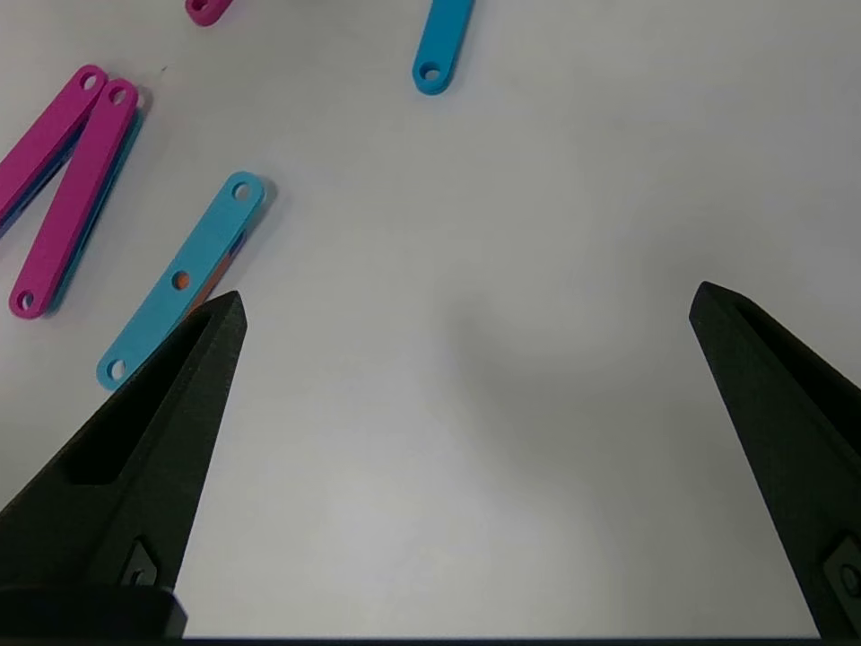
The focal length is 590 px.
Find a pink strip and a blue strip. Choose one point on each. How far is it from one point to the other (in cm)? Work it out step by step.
Pink strip: at (62, 117), depth ≈ 29.5 cm
Blue strip: at (221, 230), depth ≈ 26.9 cm
Difference across the image ≈ 11.0 cm
Depth difference = 29.5 - 26.9 = 2.6 cm
Total distance = √(difference across the image² + depth difference²) = √(11.0² + 2.6²) = 11.3 cm
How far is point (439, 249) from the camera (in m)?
0.262
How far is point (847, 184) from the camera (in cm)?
23.9
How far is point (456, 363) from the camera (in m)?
0.251
